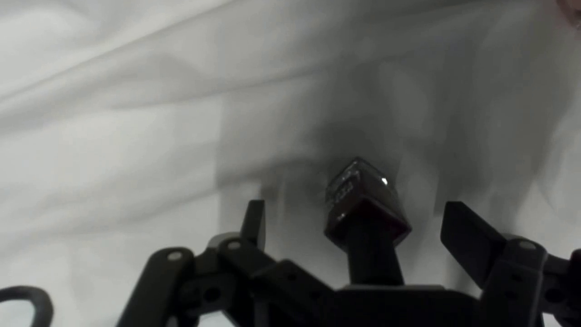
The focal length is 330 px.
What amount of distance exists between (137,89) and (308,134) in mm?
87

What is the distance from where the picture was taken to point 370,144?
165mm

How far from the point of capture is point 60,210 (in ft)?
0.63

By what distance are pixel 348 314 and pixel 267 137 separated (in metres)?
0.11

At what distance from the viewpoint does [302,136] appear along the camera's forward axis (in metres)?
0.17

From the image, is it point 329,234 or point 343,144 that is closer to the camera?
point 329,234

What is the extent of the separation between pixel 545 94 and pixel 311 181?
0.12 meters

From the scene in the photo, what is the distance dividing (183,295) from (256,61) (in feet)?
0.34

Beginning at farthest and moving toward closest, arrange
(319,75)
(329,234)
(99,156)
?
(99,156) > (319,75) > (329,234)

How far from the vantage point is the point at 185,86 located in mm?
161

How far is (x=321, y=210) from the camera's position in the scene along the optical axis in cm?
17.9

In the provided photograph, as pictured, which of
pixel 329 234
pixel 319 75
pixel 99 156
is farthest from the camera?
pixel 99 156

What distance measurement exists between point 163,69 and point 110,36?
2.7 cm

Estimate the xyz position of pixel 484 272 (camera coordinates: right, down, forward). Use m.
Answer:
(0.074, 0.041, 0.128)

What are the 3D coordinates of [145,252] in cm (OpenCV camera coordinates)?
(-8.7, 5.1, 19.8)

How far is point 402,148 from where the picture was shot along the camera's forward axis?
165mm

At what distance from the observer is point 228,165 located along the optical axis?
174mm

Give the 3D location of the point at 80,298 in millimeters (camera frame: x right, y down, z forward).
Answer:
(-136, 85, 214)

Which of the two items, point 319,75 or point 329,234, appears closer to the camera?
point 329,234

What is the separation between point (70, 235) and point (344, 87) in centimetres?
17.9

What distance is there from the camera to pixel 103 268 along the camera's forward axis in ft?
0.67

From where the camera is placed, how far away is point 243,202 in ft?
0.59

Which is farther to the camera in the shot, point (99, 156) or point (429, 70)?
point (99, 156)
